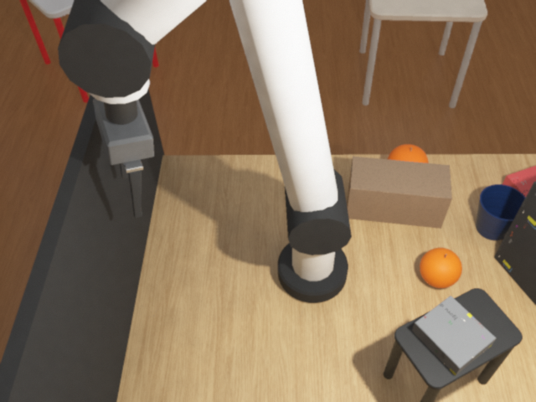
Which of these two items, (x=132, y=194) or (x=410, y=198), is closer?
(x=132, y=194)

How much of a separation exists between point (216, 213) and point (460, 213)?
490mm

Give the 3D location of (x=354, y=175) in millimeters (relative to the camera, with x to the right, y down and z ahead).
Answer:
(165, -49, 1057)

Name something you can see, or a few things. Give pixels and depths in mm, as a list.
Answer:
- box (453, 335): 752 mm

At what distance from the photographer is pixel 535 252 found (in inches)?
36.62

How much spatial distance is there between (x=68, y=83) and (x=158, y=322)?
77.05 inches

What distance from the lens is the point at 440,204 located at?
3.393ft

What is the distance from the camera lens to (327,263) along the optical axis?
3.114 ft

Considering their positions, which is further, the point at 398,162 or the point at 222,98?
the point at 222,98

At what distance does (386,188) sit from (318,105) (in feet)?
1.27

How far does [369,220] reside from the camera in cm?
110.3

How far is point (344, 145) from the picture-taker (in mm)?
2315

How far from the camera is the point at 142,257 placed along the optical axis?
1.05m

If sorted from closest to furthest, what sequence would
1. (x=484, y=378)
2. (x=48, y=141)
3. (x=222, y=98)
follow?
(x=484, y=378), (x=48, y=141), (x=222, y=98)

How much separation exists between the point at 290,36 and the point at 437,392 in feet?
1.67

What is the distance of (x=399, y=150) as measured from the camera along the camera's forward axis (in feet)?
3.69

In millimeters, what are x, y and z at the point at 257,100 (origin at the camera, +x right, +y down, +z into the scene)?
(-47, -451, 2503)

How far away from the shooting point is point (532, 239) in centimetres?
92.6
